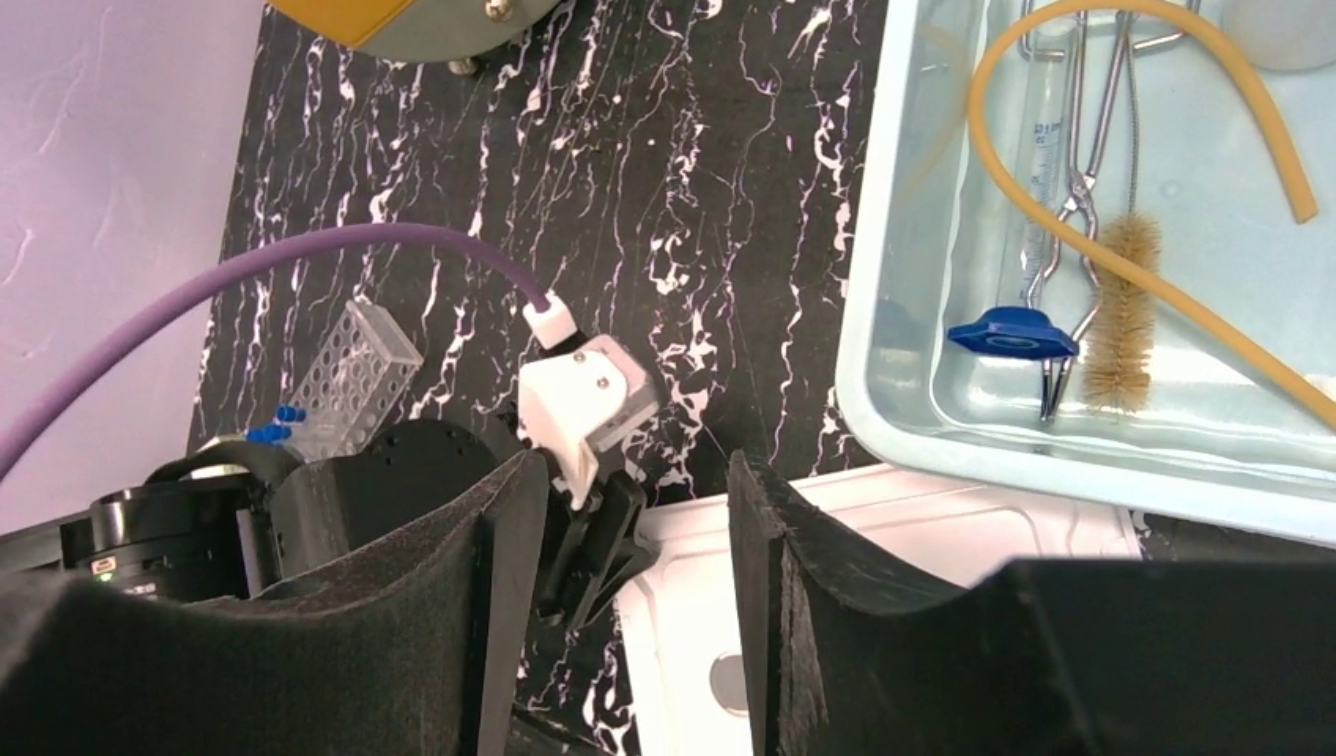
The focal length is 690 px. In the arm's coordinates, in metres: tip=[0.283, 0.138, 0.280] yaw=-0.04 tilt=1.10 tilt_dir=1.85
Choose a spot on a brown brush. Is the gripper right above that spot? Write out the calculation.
Brown brush: pixel (1120, 342)
Going straight down, the gripper lands at: (892, 470)
Error right in the picture ~ 0.109 m
Error up in the picture ~ 0.059 m
Picture right, in the arm's axes = (cos(yaw), sin(yaw)) = (cos(-0.04), sin(-0.04)) = (0.999, -0.040)
Picture up, in the arm's axes = (-sin(yaw), cos(yaw)) = (0.040, 0.999)
Move = error right * picture right + error up * picture up = 0.109 * (0.999, -0.040) + 0.059 * (0.040, 0.999) = (0.111, 0.055) m
Goal = tip + move = (0.283, 0.138) + (0.111, 0.055) = (0.394, 0.193) m
Distance to move = sqrt(0.111**2 + 0.055**2) = 0.124 m
Lined up (within 0.02 m)? 0.124 >= 0.02, so no
